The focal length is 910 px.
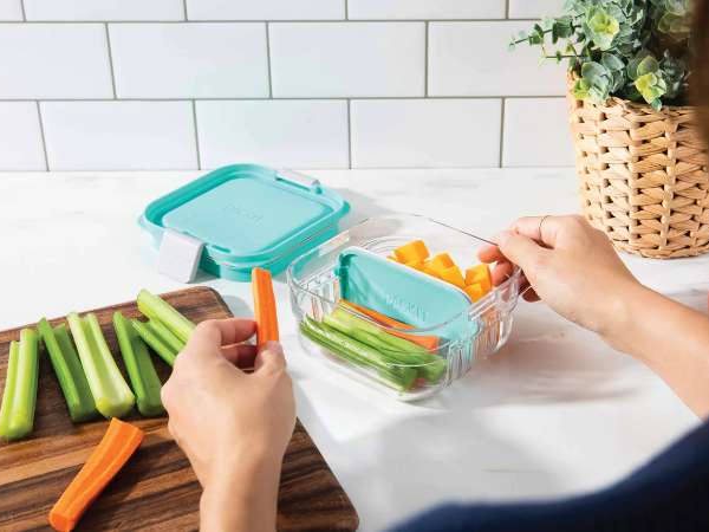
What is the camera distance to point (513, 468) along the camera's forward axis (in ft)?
2.34

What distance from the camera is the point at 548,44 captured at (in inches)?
46.5

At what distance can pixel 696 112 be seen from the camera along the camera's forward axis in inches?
13.3

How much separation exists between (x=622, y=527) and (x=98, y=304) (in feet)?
2.22

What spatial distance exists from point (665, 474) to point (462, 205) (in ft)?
2.52

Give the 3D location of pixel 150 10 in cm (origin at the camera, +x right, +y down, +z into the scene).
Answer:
(-26, -33, 117)

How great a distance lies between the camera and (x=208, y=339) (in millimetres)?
737

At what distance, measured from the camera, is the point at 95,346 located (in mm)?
843

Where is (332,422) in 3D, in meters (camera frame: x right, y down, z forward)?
(-0.02, 0.13, 0.78)

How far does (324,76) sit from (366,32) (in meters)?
0.08

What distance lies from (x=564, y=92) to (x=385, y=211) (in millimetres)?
297

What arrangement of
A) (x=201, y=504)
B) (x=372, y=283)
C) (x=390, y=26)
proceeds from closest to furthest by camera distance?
(x=201, y=504) < (x=372, y=283) < (x=390, y=26)

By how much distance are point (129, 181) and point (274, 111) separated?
22 cm

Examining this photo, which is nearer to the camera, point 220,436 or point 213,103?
point 220,436

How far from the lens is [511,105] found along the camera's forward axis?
1220mm

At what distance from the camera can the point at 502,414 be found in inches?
30.6

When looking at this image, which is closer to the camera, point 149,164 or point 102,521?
point 102,521

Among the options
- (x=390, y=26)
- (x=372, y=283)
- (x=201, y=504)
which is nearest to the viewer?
(x=201, y=504)

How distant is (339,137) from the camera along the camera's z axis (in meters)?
1.24

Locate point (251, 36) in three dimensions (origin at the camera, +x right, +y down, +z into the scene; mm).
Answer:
(-134, -298, 1183)

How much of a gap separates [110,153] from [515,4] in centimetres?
58

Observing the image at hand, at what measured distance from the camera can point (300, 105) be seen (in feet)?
4.01
